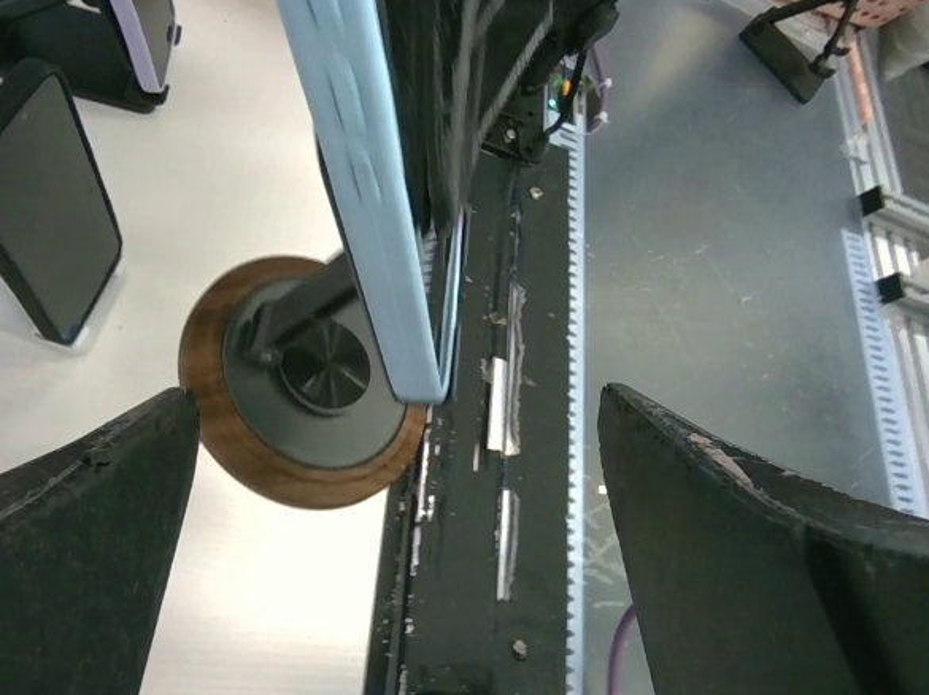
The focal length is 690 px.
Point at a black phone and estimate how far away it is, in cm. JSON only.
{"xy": [16, 172], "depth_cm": 28.6}
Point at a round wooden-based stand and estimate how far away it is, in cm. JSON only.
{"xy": [312, 433], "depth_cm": 21.9}
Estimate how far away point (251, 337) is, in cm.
21.9
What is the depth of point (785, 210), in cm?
71.6
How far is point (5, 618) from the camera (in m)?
0.077
